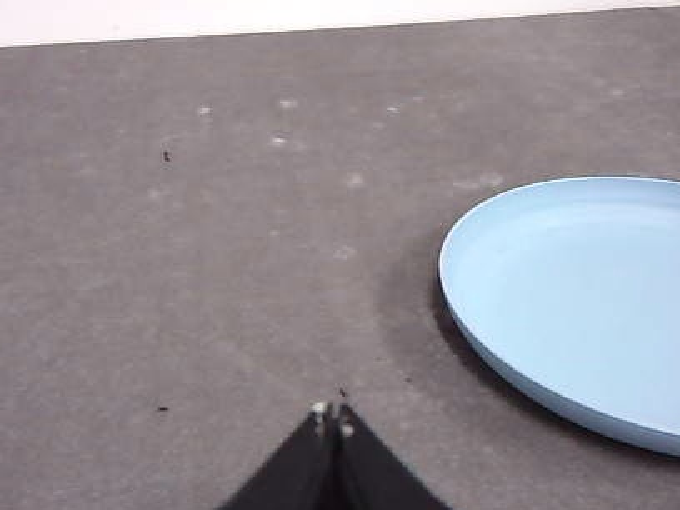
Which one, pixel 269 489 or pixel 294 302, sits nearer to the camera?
pixel 269 489

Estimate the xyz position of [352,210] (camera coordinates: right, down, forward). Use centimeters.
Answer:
(0.7, -2.6, 44.4)

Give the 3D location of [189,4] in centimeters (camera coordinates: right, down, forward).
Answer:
(-14.5, -24.0, 73.4)

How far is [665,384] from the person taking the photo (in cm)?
30.9

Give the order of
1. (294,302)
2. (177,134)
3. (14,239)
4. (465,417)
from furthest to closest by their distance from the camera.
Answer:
(177,134) → (14,239) → (294,302) → (465,417)

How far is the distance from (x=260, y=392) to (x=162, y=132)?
0.288 m

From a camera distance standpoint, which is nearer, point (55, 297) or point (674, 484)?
point (674, 484)

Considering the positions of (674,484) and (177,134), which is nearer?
(674,484)

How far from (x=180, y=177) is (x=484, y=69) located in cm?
31.0

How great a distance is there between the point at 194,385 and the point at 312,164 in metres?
0.222

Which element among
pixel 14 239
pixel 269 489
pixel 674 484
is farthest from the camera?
pixel 14 239

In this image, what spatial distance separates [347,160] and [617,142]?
189mm

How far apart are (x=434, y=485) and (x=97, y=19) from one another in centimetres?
60.7

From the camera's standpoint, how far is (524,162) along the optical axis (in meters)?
0.502

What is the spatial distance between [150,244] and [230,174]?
9.4cm

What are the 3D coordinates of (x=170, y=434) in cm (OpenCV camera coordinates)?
(-6.5, 6.9, 28.9)

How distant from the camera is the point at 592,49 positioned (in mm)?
707

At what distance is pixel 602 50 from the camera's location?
702mm

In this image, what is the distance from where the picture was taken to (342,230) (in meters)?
0.424

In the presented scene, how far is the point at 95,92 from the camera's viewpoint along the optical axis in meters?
0.611

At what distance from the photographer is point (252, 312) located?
0.357 metres

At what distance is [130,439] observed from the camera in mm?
286

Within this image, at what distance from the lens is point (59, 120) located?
1.832 feet
